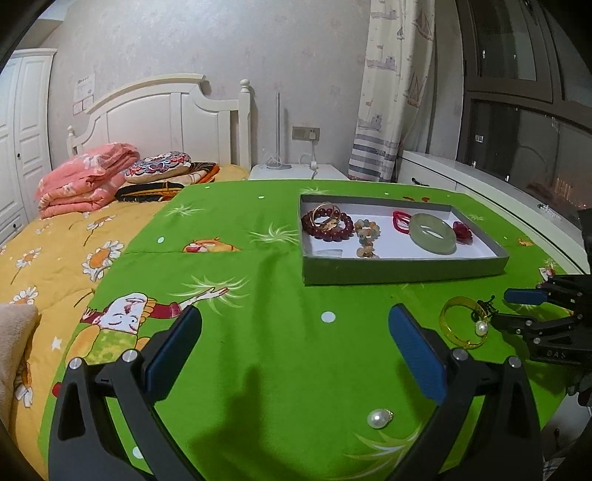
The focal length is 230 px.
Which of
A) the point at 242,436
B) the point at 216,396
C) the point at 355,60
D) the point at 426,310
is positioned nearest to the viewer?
the point at 242,436

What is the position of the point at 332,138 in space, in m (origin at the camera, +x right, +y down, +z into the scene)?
(0.241, -0.680, 1.353)

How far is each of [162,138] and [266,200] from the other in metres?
1.273

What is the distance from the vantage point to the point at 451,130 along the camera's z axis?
88.6cm

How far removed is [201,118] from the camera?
1162 mm

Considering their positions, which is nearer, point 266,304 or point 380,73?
point 266,304

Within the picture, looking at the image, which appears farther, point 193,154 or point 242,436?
point 193,154

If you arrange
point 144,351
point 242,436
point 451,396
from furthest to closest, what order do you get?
point 242,436 → point 144,351 → point 451,396

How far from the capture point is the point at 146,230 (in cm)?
30.1

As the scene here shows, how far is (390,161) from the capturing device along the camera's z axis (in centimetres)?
94.2

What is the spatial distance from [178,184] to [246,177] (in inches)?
15.40

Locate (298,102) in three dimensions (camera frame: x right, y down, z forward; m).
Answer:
(0.018, -0.866, 1.212)

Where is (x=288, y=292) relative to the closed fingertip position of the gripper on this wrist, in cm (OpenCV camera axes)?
(-0.7, 1.1, 7.8)

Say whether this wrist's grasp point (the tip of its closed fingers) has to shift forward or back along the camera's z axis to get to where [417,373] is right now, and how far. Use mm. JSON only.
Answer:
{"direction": "back", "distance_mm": 57}

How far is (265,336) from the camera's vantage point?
16.5cm

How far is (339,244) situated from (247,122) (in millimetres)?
1226

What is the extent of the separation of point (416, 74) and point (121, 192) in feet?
4.980

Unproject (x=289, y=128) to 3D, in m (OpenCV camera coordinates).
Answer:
(-0.037, -0.718, 1.299)

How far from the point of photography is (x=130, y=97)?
0.972 m

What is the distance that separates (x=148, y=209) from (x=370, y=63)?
1.338 metres

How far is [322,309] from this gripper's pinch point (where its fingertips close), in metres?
0.070

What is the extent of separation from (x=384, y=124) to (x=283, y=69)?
0.693 metres

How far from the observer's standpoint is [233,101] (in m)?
1.134

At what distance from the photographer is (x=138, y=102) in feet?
3.318

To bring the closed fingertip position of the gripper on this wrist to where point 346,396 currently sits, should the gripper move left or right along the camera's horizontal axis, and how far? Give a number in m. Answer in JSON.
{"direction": "right", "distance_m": 0.034}

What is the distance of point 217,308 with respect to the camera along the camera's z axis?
0.610 feet

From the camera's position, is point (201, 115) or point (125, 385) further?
point (201, 115)
